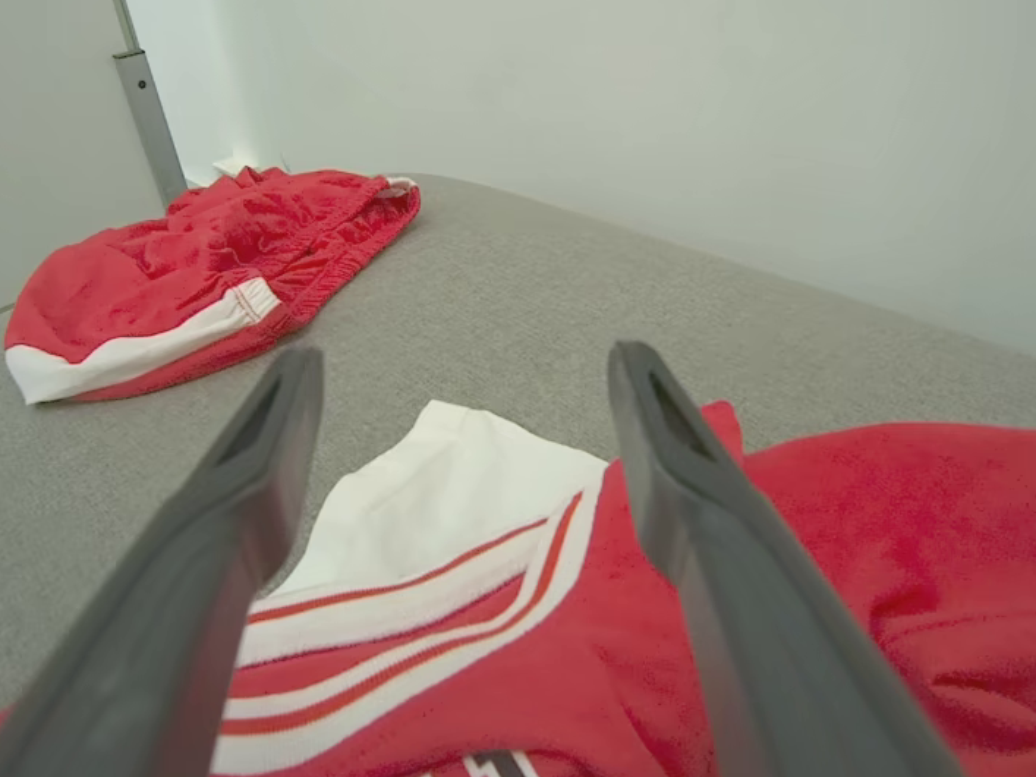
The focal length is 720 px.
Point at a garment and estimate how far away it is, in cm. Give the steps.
Pixel: (129, 289)
Edge pixels: (8, 364), (416, 189)
Span in pixels = sqrt((416 - 8)^2 + (364 - 189)^2) = 444 px
True span: about 25.4 cm
Distance = focal length * true span / span in pixels = 720 * 25.4 / 444 = 41.2 cm
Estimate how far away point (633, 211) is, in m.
0.657
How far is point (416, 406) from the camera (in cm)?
30.0
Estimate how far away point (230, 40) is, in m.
1.033
